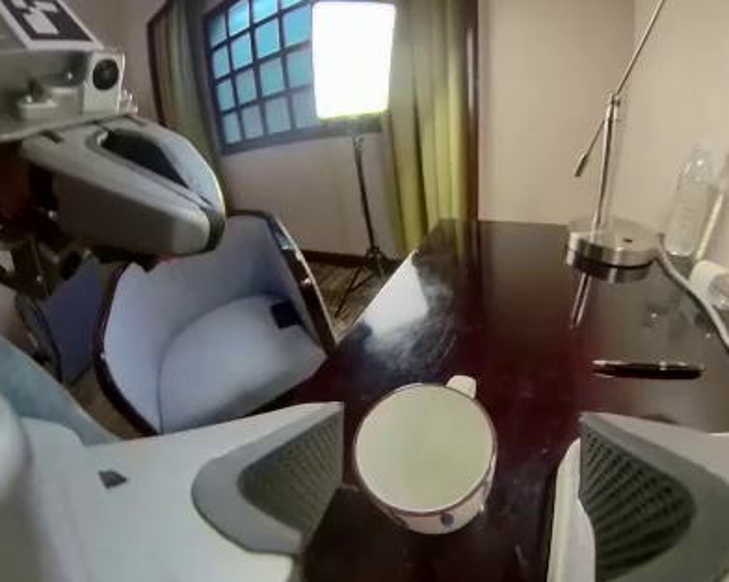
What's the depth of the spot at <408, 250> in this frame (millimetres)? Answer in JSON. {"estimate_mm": 1553}
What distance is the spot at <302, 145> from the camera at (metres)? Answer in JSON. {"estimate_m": 1.778}
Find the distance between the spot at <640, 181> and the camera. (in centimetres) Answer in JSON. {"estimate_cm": 52.5}
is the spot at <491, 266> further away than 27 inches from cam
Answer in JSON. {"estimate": false}
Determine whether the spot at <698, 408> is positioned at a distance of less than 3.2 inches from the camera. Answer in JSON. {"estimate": false}
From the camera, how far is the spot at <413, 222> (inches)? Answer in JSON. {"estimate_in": 56.6}
